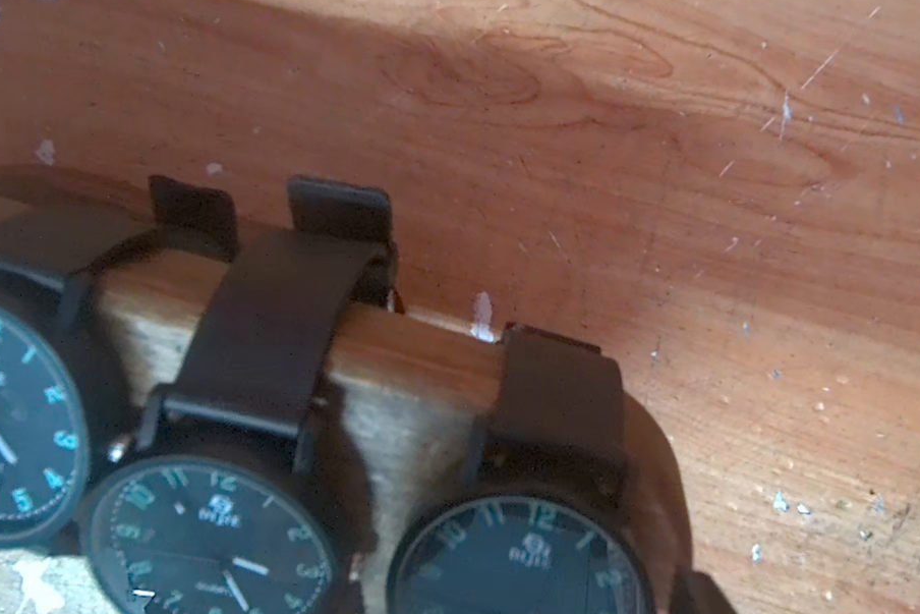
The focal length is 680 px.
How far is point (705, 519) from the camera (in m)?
0.19
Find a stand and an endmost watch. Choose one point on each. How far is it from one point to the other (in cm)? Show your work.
Stand: at (420, 390), depth ≈ 10.6 cm
Endmost watch: at (517, 602), depth ≈ 10.0 cm
Difference across the image ≈ 3.1 cm
Depth difference = 10.6 − 10.0 = 0.6 cm
Distance = √(difference across the image² + depth difference²) = √(3.1² + 0.6²) = 3.2 cm
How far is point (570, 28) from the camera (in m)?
0.19
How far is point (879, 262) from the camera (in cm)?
18.8
